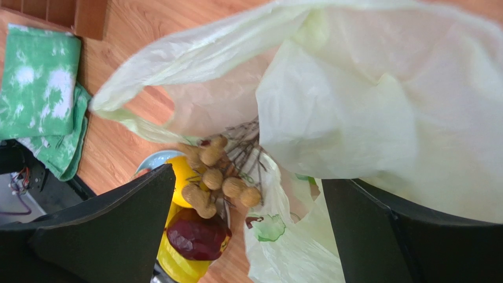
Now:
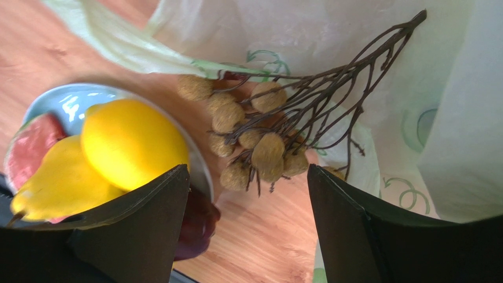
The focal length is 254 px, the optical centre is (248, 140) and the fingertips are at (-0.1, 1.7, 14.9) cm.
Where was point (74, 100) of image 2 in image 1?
[158, 160]
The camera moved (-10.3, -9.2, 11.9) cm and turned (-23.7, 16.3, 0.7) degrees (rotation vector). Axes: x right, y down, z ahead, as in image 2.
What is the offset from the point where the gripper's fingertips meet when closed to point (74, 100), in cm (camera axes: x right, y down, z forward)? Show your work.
Same point in image 1: (158, 160)
Lens distortion: small
With the camera's turn undone = (158, 160) rotated by (23.7, -16.3, -0.7) degrees = (54, 47)
Shift in y = 47 − 100 = -53 px
Pixels from centre = 47 − 140 = -93 px
Depth = (focal length × move down − pixels from centre × move ahead) / shift = (254 × (-9.2) − (-93) × 11.9) / (-53) = (-2336.8 − (-1106.7)) / (-53) = -1230.1 / (-53) = 23.2 cm
Right of the camera ≈ -16.1 cm
Down from the camera ≈ -3.7 cm
Offset = (right, down, depth) − fingertips = (-16.1, -3.7, 23.2) − (-0.1, 1.7, 14.9) = (-16.0, -5.4, 8.3) cm
If I closed now, would that point be between the fingertips? no
